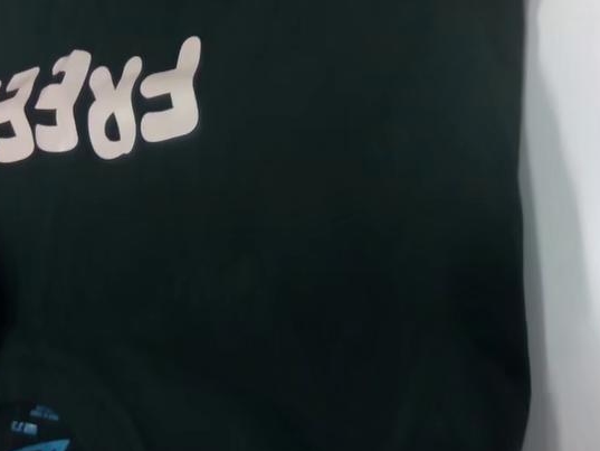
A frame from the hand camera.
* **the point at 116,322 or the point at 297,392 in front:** The point at 297,392.
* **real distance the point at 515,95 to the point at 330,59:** 7.6 cm.
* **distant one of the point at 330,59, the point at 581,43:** The point at 330,59.
